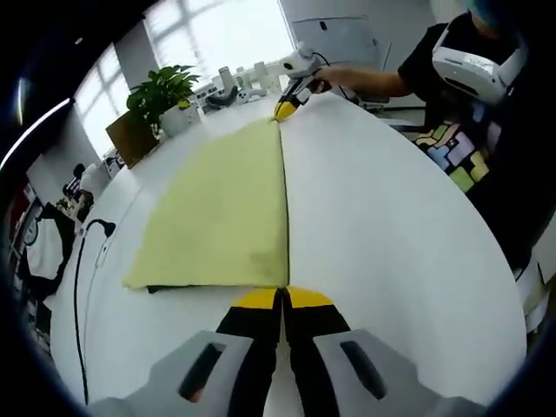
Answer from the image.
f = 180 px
Can you tell how far the template @ column 169, row 287 is from the camera (mm)? Use a full sentence. Answer: By my estimate, the template @ column 169, row 287 is 143 millimeters from the camera.
hey which is further back, pixel column 320, row 253 or pixel column 208, row 233
Use a full sentence. Answer: Of pixel column 320, row 253 and pixel column 208, row 233, the one with the larger depth is pixel column 208, row 233.
What's nearer the camera in this picture, the white table @ column 382, row 226 or the potted plant @ column 165, row 91? Use a full sentence. Answer: Weighing the white table @ column 382, row 226 against the potted plant @ column 165, row 91 for camera distance, the nearer is the white table.
